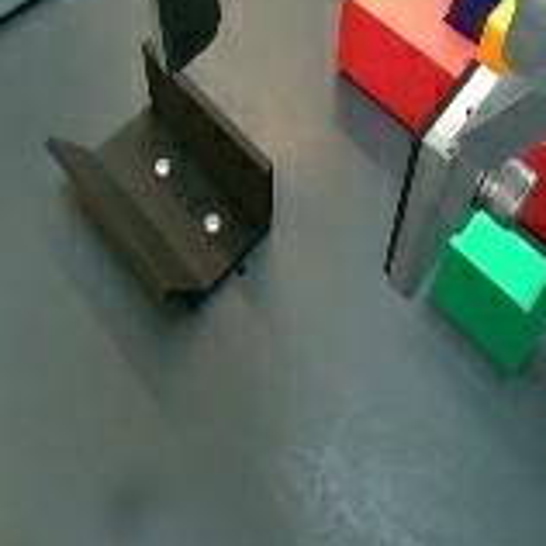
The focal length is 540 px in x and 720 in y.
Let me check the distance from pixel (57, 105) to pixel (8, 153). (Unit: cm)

~4.6 centimetres

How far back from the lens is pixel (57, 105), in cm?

~40.1 centimetres

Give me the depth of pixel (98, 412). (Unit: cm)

~30.6 centimetres

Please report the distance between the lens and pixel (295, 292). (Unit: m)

~0.340 metres

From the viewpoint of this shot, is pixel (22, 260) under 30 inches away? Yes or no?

Yes

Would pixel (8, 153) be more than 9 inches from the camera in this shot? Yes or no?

Yes

